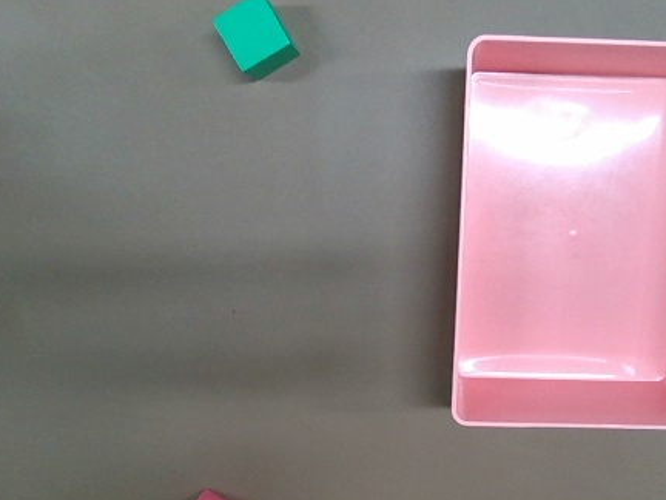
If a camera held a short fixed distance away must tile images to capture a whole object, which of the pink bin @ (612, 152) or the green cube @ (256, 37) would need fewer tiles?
the green cube
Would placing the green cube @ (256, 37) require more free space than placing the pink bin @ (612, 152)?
no
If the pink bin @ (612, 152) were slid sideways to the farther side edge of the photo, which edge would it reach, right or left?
left
